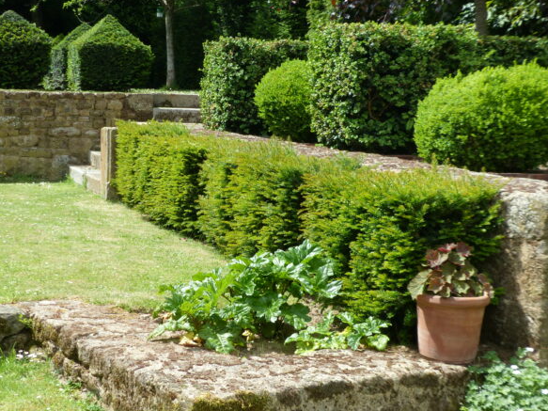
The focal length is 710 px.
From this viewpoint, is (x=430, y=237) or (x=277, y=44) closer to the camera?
(x=430, y=237)

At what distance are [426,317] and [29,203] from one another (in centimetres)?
622

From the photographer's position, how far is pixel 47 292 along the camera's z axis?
4.68m

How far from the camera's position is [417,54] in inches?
251

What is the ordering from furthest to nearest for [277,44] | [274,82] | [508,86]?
[277,44], [274,82], [508,86]

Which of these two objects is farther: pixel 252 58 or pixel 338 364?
pixel 252 58

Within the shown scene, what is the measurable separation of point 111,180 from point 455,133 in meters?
5.29

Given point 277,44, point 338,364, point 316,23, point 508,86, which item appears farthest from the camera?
point 316,23

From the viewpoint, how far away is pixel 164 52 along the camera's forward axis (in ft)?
65.8

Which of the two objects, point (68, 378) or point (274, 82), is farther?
point (274, 82)

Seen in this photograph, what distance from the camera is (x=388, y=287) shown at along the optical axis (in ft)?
12.2

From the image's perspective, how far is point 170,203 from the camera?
7.27 m

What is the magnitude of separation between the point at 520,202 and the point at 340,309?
116 cm

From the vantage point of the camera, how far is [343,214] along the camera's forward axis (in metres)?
4.00

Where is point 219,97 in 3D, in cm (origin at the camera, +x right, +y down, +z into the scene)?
(-70, -138, 906)

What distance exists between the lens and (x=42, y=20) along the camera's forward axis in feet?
69.9

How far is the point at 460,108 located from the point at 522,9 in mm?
4633

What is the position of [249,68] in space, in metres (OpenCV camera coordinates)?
(-0.30, -1.71, 8.85)

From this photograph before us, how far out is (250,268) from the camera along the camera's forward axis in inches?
154

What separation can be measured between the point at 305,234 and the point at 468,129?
1327mm

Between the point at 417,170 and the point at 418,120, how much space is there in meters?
1.21

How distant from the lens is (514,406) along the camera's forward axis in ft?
10.6

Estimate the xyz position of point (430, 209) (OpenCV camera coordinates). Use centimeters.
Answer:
(78, 2, 363)
